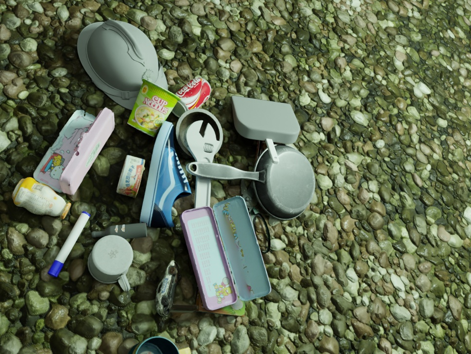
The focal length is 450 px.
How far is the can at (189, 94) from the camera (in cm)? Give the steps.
Edges: (172, 112), (209, 83)
True size ≈ 11.6 cm
Size in the image = √((209 − 172)² + (112 − 83)²) = 47 px
Distance from the camera = focal length × true size ÷ size in the image = 450 × 11.6 ÷ 47 = 111.1 cm
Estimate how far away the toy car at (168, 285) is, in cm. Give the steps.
Edges: (171, 260), (162, 316)
True size ≈ 11.7 cm
Size in the image = √((171 − 162)² + (316 − 260)²) = 57 px
Distance from the camera = focal length × true size ÷ size in the image = 450 × 11.7 ÷ 57 = 92.4 cm
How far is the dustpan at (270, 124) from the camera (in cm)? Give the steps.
Edges: (233, 118), (300, 128)
True size ≈ 16.6 cm
Size in the image = √((300 − 233)² + (128 − 118)²) = 68 px
Distance from the camera = focal length × true size ÷ size in the image = 450 × 16.6 ÷ 68 = 109.9 cm
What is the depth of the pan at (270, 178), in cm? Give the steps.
Edges: (191, 162), (296, 217)
True size ≈ 27.8 cm
Size in the image = √((296 − 191)² + (217 − 162)²) = 119 px
Distance from the camera = focal length × true size ÷ size in the image = 450 × 27.8 ÷ 119 = 105.1 cm
